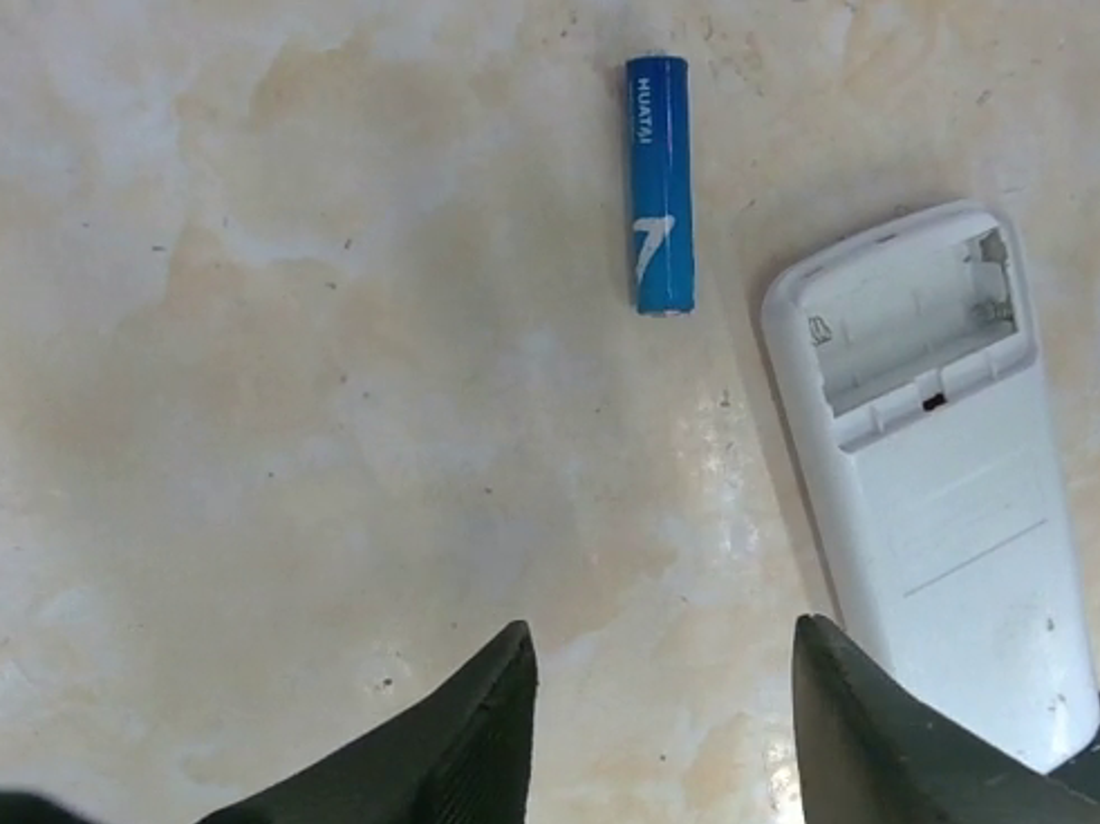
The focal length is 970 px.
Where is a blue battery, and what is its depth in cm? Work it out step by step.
Location: (657, 72)
Opposite edges: (656, 54), (663, 314)
Apparent size = √((663 − 656)² + (314 − 54)²) = 260 px
Physical size ≈ 4.2 cm
Depth = focal length × physical size ÷ apparent size = 970 × 4.2 ÷ 260 = 15.7 cm
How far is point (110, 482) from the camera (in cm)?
15.2
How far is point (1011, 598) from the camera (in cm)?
20.8
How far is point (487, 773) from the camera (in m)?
0.10
